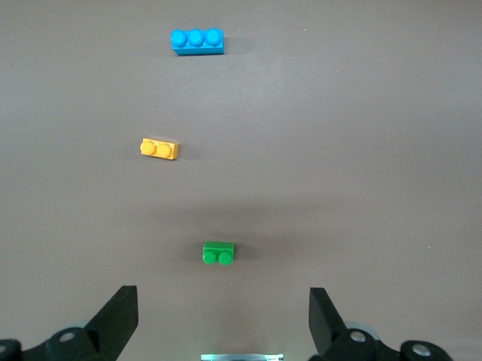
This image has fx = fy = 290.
Input: What's the block near (194, 41)'s width?
Output: approximately 1.8 inches
Input: The green two-stud brick — real length?
Output: approximately 2.5 inches
Input: How long do you think the block near (194, 41) is?
Output: approximately 3.7 inches
